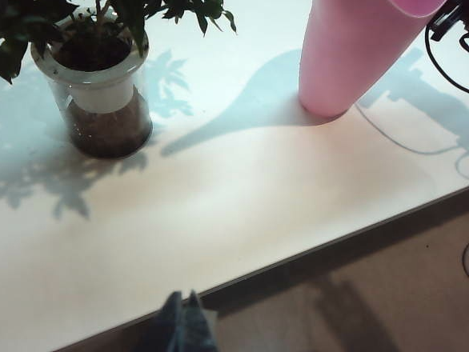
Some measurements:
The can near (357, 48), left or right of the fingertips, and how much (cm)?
right: 15.0 centimeters
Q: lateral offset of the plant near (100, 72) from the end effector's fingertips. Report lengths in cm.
left: 10.5 centimeters
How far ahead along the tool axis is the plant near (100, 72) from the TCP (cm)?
~27.2 centimeters
